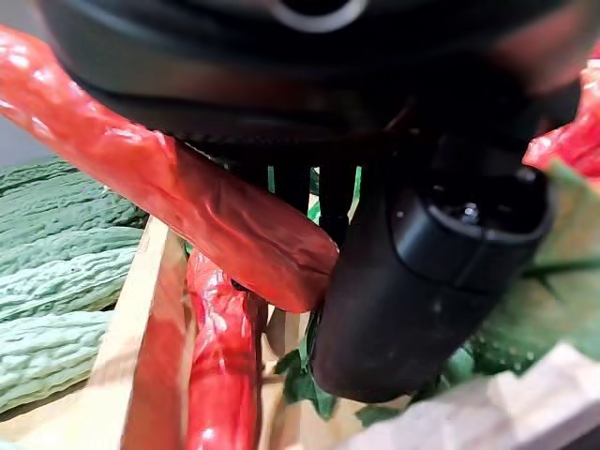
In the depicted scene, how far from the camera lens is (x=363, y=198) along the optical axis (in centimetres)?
6.7

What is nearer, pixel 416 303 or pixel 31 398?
pixel 416 303

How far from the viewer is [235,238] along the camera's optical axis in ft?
0.274

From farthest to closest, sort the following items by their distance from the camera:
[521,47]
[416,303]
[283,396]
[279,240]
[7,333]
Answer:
[7,333] > [283,396] > [279,240] > [416,303] > [521,47]

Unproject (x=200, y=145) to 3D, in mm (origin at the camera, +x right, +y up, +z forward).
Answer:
(-29, 23, 72)

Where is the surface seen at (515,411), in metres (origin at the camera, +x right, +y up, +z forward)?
(0.035, -0.031, 0.050)

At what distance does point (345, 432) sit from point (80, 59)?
0.116 m

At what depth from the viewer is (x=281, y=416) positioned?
0.103 m

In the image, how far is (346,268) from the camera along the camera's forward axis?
73 mm

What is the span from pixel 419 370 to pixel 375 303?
0.025 meters

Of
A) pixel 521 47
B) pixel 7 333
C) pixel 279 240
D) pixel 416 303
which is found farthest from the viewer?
pixel 7 333

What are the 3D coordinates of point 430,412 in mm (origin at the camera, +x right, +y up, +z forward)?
(25, -38, 61)

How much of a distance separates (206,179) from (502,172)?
72 millimetres

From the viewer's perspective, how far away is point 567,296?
0.068 meters

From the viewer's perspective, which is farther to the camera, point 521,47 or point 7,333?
point 7,333

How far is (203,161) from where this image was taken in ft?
0.265

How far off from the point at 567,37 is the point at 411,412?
0.243 feet

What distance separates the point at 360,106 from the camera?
47 mm

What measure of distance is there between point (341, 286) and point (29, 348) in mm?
158

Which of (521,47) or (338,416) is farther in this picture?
(338,416)

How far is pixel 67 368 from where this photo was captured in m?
0.133

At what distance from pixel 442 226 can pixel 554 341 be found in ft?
0.133

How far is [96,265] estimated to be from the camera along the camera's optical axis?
17.8cm
